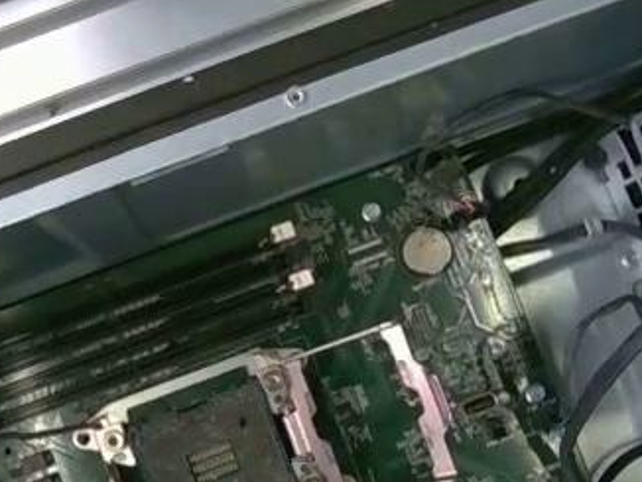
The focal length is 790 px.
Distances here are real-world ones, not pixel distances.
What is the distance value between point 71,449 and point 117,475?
0.022 m

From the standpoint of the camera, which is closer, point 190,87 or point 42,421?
point 190,87

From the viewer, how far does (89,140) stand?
0.180 m

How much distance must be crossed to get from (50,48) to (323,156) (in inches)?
5.92

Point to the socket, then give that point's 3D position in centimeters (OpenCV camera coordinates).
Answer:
(201,453), at (-4.9, 8.7, 31.1)

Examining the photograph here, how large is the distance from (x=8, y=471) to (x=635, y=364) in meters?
0.271

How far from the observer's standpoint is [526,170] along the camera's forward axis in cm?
36.2

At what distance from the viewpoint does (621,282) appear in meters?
0.358

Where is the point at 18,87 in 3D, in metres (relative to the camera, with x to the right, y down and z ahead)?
(-0.136, -0.069, 0.343)

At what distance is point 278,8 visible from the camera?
1.173 ft

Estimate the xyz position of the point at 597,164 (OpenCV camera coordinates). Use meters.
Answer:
(0.120, -0.033, 0.365)

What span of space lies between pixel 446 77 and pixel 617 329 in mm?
181

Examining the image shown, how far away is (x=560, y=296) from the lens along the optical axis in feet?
1.163

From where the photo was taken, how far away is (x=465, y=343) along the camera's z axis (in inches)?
13.10

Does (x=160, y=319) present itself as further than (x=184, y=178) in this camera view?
Yes

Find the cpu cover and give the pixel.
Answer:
(416,390)

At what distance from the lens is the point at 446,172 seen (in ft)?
1.125

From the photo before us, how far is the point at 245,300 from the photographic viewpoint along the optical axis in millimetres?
323

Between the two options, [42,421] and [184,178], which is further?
[42,421]
